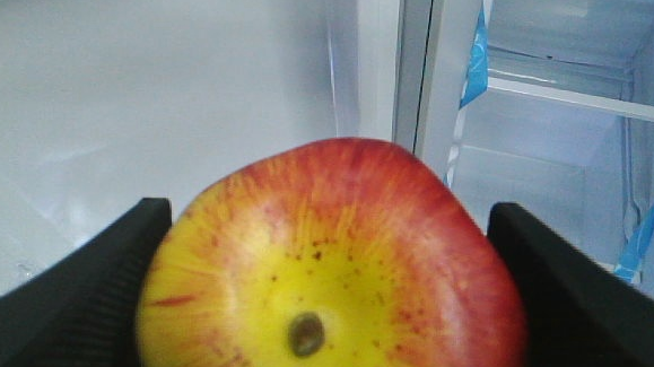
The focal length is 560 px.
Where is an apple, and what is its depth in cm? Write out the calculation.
Location: (328, 269)
Opposite edges: (151, 264), (503, 264)
Span in pixels = 503 - 151 = 352 px
True span ≈ 5.9 cm
Depth = focal length · true span / span in pixels = 560 · 5.9 / 352 = 9.4 cm
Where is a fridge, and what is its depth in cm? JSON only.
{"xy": [192, 15], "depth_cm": 32.9}
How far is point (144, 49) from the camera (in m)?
0.34
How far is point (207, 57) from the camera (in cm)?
35.7
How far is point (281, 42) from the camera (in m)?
0.37
